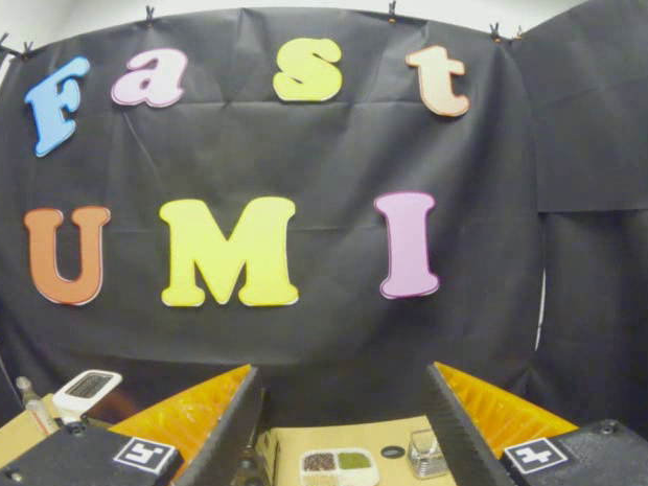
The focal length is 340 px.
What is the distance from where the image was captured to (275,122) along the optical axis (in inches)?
32.20

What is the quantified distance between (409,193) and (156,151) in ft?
2.237

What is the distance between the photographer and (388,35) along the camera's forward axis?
2.688 ft

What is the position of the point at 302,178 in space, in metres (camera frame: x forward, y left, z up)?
(0.837, 0.055, 0.187)

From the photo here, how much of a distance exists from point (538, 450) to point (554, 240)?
0.944m

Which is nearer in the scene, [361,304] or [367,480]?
[367,480]

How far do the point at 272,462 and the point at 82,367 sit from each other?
63.2 centimetres

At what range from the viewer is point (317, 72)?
810mm

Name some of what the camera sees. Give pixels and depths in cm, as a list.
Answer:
- toaster oven (254, 469): 42.7 cm

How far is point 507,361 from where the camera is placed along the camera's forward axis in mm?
839

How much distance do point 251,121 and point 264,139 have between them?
69 mm

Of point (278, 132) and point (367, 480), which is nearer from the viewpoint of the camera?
point (367, 480)

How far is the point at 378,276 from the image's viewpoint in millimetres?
824

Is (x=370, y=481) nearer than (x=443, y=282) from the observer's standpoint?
Yes

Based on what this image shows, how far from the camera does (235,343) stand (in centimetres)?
79.8

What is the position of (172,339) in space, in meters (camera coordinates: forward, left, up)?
(0.779, 0.396, -0.285)

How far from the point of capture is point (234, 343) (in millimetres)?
797

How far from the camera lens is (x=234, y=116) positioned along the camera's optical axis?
0.806 meters
